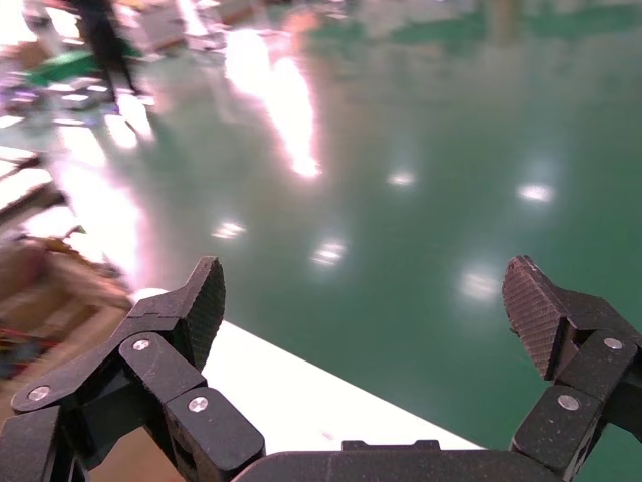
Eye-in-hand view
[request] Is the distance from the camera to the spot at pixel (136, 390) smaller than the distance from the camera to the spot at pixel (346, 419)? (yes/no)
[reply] Yes
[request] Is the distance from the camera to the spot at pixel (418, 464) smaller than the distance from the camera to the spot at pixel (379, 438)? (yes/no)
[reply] Yes
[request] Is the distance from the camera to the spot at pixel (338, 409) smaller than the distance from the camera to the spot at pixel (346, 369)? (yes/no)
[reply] Yes
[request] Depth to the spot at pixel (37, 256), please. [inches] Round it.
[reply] 19
